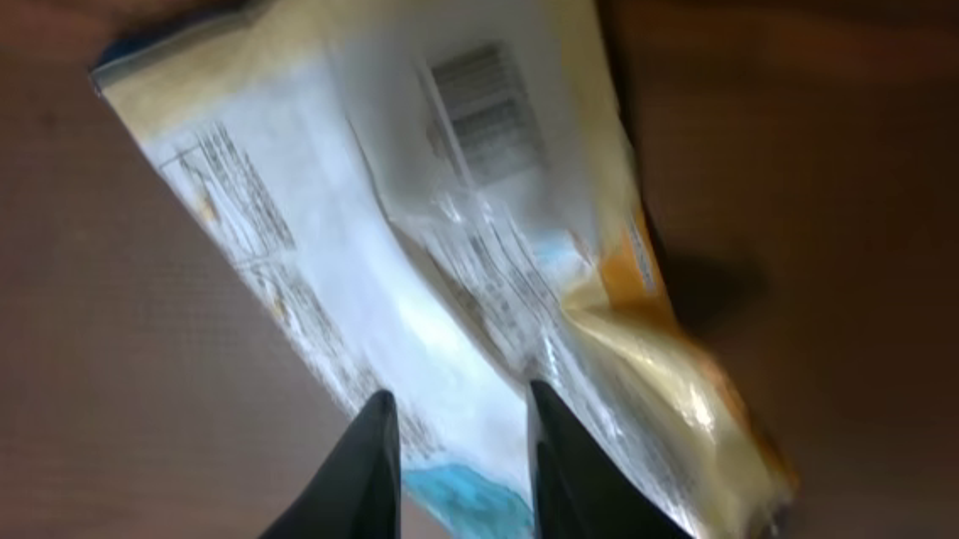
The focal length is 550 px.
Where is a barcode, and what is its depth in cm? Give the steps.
Position in the image: (477, 80)
Edges: (467, 53), (509, 174)
Size in the image = sqrt((509 - 467)^2 + (174 - 53)^2) = 128 px
Actual size ≈ 3.3 cm
Distance from the camera = focal length * actual size / size in the image = 550 * 3.3 / 128 = 14.2 cm
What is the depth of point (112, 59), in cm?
15.3
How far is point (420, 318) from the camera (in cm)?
16.2
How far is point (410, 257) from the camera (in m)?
0.153
